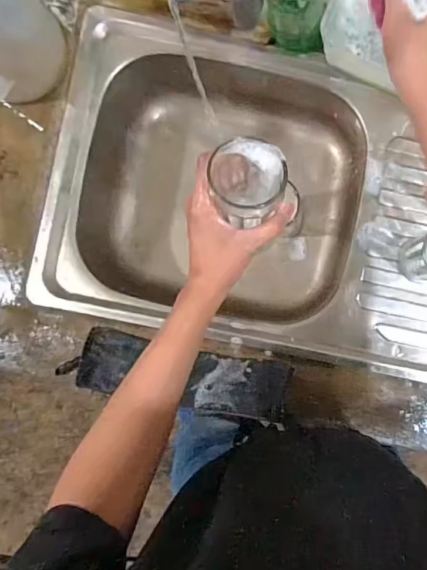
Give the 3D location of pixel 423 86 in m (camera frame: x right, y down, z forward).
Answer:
(0.169, -0.158, 0.326)

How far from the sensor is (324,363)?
0.571 meters

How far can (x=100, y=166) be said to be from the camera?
26.16 inches

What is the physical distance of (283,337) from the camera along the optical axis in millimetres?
584

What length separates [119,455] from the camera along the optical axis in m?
0.402

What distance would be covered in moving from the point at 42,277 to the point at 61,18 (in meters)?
0.339

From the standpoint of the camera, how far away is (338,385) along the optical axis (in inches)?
22.34

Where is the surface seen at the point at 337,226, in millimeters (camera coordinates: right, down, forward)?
(203, -92, 677)

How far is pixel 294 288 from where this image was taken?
0.688 meters

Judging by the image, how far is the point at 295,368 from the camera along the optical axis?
579 millimetres

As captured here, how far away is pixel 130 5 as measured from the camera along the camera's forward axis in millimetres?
636

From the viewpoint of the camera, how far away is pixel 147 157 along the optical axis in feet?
2.443

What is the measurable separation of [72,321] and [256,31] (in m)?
0.454

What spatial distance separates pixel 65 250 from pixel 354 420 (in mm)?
446

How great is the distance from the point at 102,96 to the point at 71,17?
108mm

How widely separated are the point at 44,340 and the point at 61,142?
0.260 m

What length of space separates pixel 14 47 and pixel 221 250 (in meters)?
0.395

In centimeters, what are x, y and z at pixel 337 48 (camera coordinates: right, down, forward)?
(16.8, -30.8, 56.2)
